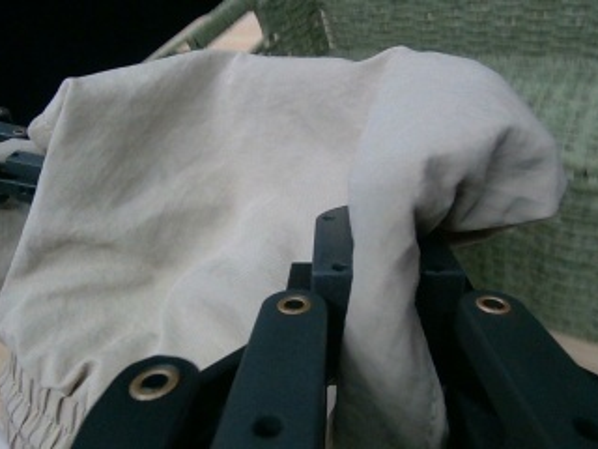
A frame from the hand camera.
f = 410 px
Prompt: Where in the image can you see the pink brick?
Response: I don't see a pink brick.

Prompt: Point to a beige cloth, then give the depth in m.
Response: 215,188, 0.18 m

